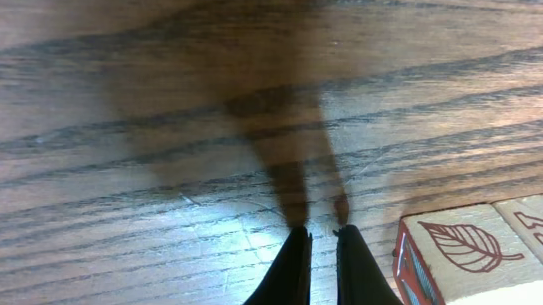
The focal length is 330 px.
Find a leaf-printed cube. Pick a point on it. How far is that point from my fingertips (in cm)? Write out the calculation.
Where the fingertips would meet: pixel (317, 243), depth ~ 9.5 cm
Leaf-printed cube: pixel (466, 265), depth ~ 8.5 cm
Forward = object depth - fingertip depth = 8.5 - 9.5 = -1.0 cm
Right of the fingertips ~ 3.9 cm
Down from the fingertips ~ 0.2 cm
Straight-line distance = sqrt(forward**2 + right**2 + down**2) = sqrt((-1.0)**2 + 3.9**2 + 0.2**2) = 4.0 cm
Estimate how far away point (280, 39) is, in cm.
6.6
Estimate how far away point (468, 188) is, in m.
0.100
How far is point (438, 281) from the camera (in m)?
0.082
